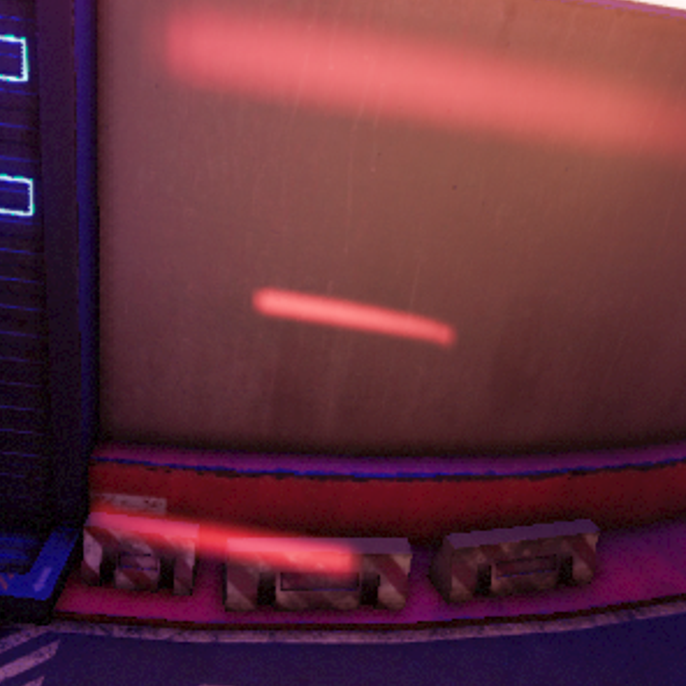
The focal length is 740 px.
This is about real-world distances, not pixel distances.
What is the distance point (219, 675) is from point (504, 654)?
382 centimetres

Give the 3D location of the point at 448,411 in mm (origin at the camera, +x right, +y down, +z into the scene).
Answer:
(1571, 1085, 11300)

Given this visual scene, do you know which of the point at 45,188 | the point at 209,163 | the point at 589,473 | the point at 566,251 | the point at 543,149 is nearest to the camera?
the point at 45,188

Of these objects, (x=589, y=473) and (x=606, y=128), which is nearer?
(x=606, y=128)

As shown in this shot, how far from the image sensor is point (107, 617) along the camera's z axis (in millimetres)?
9038

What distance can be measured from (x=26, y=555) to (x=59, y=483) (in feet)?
3.61

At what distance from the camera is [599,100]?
9988 millimetres

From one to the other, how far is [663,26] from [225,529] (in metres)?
8.73

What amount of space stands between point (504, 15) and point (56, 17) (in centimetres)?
501

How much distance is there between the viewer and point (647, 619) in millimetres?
10835

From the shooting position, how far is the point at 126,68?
8771 mm

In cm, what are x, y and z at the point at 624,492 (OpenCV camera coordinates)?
(464, 254, 1243)

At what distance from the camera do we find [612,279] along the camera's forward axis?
1124cm

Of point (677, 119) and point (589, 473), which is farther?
point (589, 473)

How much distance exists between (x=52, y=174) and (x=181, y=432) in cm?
402

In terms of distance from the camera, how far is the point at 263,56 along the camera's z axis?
887 centimetres

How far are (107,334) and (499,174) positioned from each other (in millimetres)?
5600

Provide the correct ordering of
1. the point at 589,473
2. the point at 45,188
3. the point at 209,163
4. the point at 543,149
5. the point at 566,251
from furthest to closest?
the point at 589,473
the point at 566,251
the point at 543,149
the point at 209,163
the point at 45,188

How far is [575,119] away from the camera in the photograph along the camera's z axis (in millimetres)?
9996

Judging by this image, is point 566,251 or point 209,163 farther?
point 566,251

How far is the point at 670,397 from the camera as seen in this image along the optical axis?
12.8 meters

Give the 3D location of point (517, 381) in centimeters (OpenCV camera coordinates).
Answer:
(262, 63, 1142)

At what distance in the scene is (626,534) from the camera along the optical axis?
1264 centimetres
